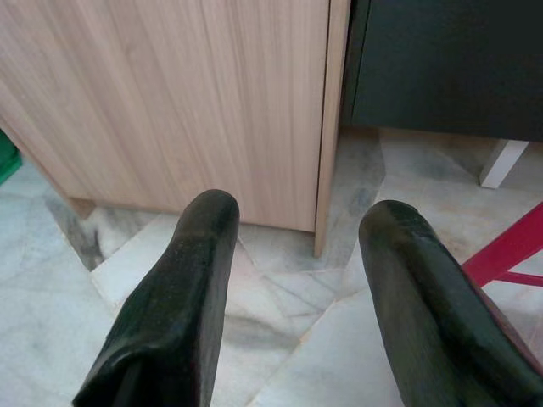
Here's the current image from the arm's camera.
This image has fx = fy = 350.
Prompt: Tell me the distance between the camera and point <443, 186>. A rough figure will do. Tell me briefly.
Response: Somewhere near 82 cm.

Prompt: How far does the marble floor seen at <280, 313> lie from the point of view of this shot? A rough figure will do. Tell me briefly.
Response: Looks like 64 cm.

Prompt: Compare point <284, 286> with point <230, 32>: which one is closer to the camera? Tell me briefly.
Response: Looks like point <230, 32>.

Prompt: How far does point <281, 115> lie from the point of view of this shot? A rough figure will do. Tell me briefly.
Response: 45 cm from the camera.

Prompt: What's the distance to point <32, 142> from the camera position? A rough figure will do. Tell me briefly.
Response: Around 61 cm.

Prompt: Hey, which is nearer the camera, point <336, 64> or point <298, 365>? Tell me briefly.
Response: Should be point <336, 64>.

Prompt: What's the distance between the marble floor seen at <280, 313> and point <281, 115>? A rough figure will do. Tell me briefly.
Response: 38 cm or so.

